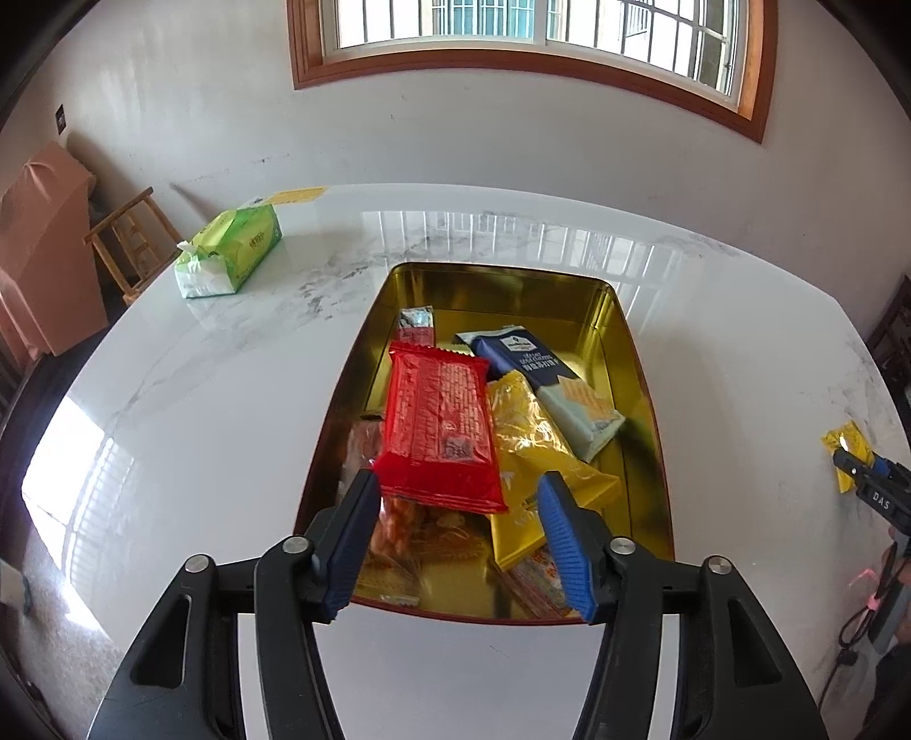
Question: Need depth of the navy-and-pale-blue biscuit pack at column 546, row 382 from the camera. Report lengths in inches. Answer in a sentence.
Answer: From the viewpoint of this photo, the navy-and-pale-blue biscuit pack at column 546, row 382 is 8.3 inches away.

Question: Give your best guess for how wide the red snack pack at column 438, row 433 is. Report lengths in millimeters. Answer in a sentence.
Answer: The real-world width of the red snack pack at column 438, row 433 is close to 52 millimeters.

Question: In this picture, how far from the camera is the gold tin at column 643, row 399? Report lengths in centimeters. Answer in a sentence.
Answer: Measured from the camera, the gold tin at column 643, row 399 is 18.4 centimeters away.

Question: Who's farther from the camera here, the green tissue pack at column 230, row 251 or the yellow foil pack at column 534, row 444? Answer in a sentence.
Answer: Of the green tissue pack at column 230, row 251 and the yellow foil pack at column 534, row 444, the camera is farther from the green tissue pack.

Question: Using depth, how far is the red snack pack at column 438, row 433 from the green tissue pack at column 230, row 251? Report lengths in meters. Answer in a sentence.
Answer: The distance separating the red snack pack at column 438, row 433 and the green tissue pack at column 230, row 251 is roughly 0.342 meters.

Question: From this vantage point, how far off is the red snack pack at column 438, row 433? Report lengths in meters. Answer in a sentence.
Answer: Relative to the camera, the red snack pack at column 438, row 433 sits at a depth of 0.154 meters.

